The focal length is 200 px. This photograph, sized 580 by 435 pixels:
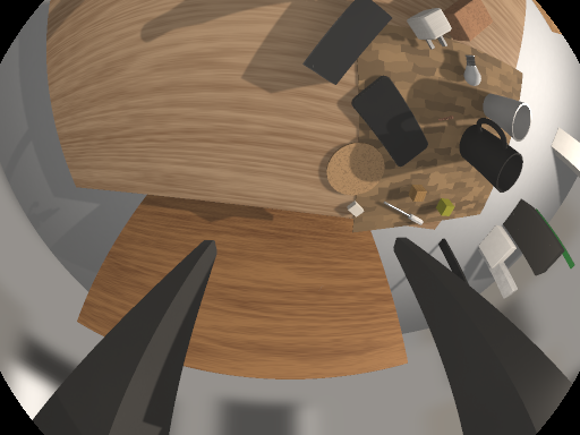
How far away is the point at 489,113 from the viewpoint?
0.197 metres

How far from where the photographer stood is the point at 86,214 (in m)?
1.298

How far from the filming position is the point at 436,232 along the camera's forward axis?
1.468 m

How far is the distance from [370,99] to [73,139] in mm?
574

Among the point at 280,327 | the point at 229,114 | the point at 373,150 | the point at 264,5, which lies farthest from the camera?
the point at 280,327

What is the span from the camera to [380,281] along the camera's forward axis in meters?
0.606

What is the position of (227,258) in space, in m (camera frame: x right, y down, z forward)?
(-0.188, 0.123, 0.582)

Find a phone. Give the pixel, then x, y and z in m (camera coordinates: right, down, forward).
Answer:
[391,120], at (0.147, -0.140, 0.248)

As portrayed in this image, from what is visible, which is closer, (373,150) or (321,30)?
(321,30)

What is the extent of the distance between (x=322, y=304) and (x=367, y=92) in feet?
1.659

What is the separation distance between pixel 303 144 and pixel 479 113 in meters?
0.338

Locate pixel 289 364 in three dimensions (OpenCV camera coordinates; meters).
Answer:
(-0.001, 0.342, 0.391)

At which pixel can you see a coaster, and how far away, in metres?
(355,168), 0.310 metres

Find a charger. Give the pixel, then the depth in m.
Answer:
(425, 33), 0.137 m

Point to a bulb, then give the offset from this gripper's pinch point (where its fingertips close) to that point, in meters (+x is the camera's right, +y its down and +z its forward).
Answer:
(469, 74), offset (0.258, -0.228, 0.059)

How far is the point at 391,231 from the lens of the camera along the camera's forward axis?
1.442 metres

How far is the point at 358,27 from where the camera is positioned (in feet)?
0.485

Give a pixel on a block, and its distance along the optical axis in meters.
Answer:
(347, 40), 0.160 meters

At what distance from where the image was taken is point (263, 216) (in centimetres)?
74.1

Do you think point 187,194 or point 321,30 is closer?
point 321,30

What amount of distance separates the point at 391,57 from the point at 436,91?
9.3 cm

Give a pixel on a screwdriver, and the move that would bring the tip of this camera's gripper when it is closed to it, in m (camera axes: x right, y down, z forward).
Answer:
(409, 215), offset (0.238, -0.018, 0.269)

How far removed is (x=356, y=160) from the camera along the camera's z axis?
300mm
